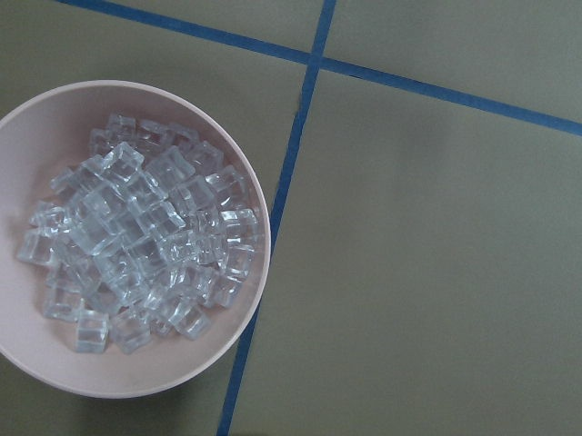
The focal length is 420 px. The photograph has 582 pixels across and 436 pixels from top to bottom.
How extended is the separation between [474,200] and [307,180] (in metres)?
0.146

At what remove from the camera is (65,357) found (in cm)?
29.6

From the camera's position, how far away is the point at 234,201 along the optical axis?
1.021ft

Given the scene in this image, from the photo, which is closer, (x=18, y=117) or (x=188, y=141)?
(x=18, y=117)

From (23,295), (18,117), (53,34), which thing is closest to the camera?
(18,117)

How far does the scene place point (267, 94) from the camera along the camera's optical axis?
0.357m

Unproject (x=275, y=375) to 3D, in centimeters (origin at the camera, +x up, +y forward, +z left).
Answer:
(-14.1, 37.1, 1.4)

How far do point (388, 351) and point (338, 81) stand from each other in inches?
9.47

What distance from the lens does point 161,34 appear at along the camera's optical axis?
0.352m

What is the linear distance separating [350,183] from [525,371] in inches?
9.13

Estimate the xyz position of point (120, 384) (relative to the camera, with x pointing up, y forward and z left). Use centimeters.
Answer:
(-11.3, 28.2, 11.5)

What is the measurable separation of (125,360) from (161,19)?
27.5 cm

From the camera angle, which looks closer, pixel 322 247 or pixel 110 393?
pixel 110 393

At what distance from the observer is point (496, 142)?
36.4 centimetres

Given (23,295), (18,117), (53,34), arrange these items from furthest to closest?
1. (53,34)
2. (23,295)
3. (18,117)

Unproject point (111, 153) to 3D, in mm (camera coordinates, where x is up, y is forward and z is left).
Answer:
(46, 306, 131)

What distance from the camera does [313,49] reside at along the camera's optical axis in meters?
0.356

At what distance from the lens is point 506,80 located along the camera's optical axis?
361 millimetres

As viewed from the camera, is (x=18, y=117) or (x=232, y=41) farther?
(x=232, y=41)

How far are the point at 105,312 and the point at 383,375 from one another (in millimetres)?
239

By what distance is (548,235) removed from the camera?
37.1 cm

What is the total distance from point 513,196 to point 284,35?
0.242 m

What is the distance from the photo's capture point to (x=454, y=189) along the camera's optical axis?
0.366 meters
